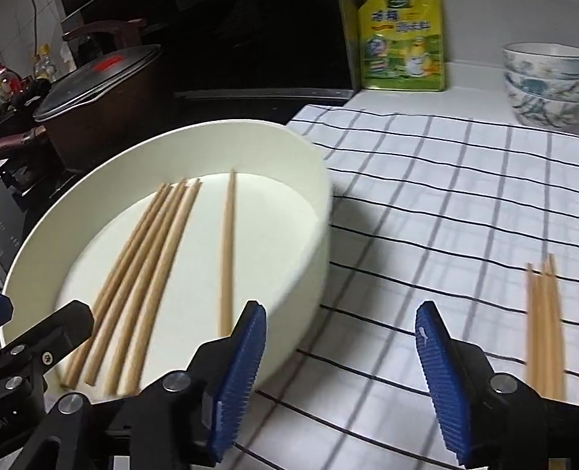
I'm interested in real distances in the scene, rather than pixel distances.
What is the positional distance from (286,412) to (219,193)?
218mm

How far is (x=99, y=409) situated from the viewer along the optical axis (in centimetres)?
7.5

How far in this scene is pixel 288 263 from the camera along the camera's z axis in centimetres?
26.9

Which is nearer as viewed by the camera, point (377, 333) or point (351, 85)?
point (377, 333)

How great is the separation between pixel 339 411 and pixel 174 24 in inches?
27.46

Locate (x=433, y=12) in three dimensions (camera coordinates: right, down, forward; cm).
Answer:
(19.4, -31.7, 42.4)

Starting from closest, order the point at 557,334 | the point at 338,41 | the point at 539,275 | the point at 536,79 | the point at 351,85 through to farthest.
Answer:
the point at 557,334
the point at 539,275
the point at 536,79
the point at 338,41
the point at 351,85

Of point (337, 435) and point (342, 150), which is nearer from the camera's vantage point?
point (337, 435)

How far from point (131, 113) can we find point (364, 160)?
0.273 metres

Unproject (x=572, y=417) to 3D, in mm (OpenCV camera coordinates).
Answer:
(62, 42, 57)

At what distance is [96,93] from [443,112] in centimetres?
42.4

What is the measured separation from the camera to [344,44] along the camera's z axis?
18.51 inches

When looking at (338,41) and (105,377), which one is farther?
(338,41)

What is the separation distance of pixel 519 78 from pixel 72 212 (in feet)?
1.642

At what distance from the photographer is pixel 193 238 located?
1.033 feet

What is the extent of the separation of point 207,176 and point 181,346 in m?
0.202

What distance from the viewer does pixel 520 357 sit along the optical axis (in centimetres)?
19.0

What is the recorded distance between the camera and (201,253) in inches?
11.77

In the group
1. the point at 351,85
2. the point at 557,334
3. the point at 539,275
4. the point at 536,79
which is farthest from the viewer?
the point at 351,85

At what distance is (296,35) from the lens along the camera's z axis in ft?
1.639

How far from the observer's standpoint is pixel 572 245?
234 mm

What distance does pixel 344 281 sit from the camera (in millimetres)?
274

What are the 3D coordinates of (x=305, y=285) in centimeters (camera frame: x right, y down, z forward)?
(0.8, 2.8, 19.9)
